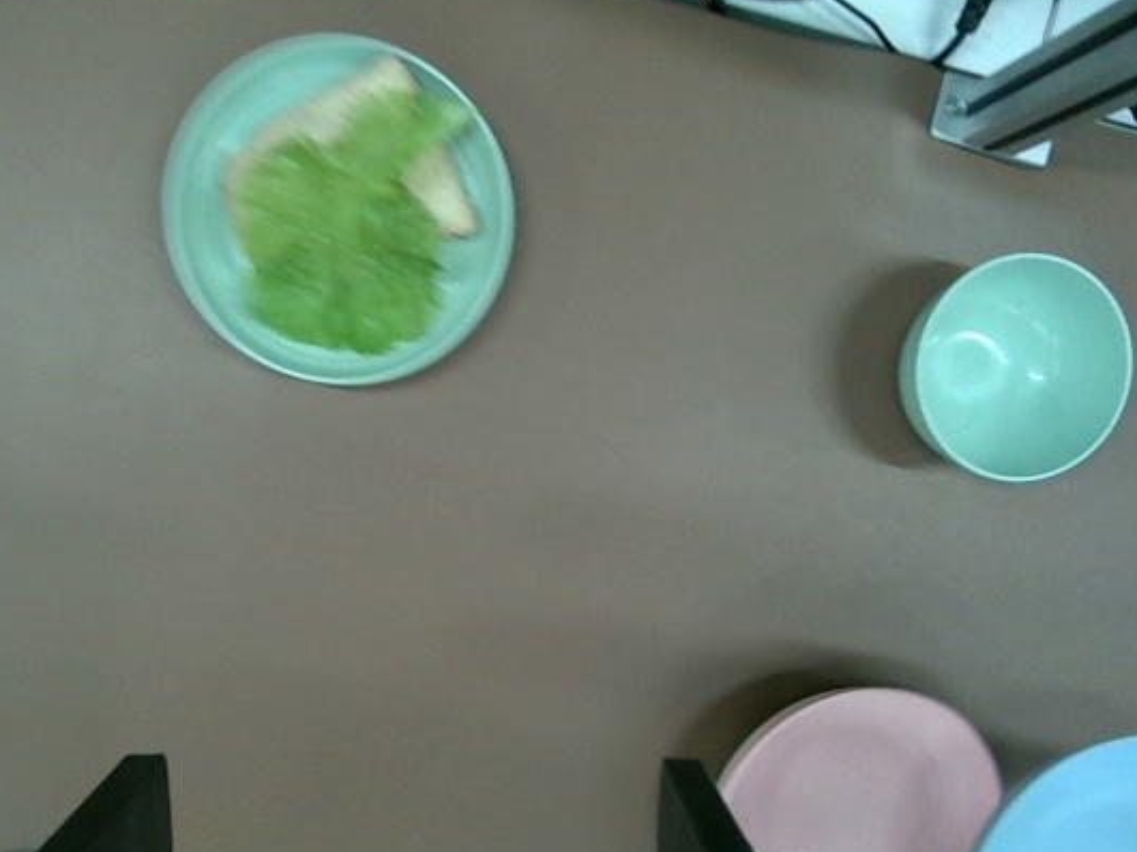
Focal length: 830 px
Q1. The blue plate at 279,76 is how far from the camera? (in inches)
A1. It's about 18.9 in away.

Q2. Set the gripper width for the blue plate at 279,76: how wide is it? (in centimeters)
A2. About 21.1 cm across.

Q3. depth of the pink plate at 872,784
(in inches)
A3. It's about 21.1 in away.

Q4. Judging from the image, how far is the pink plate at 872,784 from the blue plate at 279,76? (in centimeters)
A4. It's about 57.1 cm.

